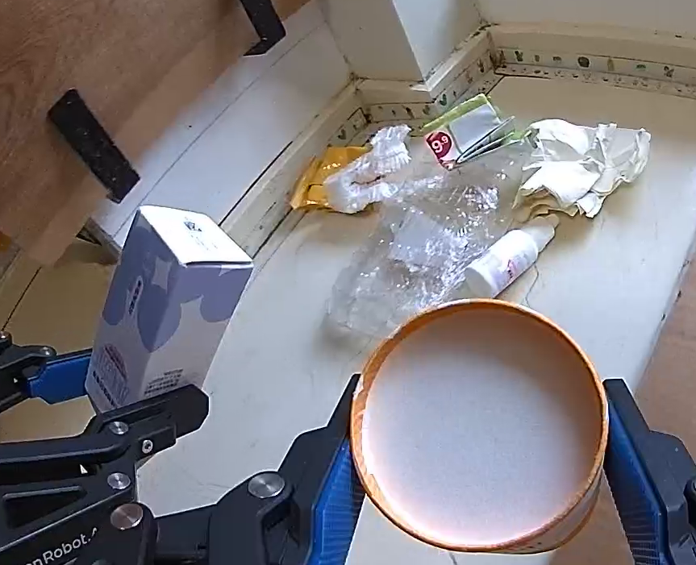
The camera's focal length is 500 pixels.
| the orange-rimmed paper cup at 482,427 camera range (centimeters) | 10.6 |
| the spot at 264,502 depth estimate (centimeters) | 8.5 |
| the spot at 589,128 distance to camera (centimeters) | 36.0 |
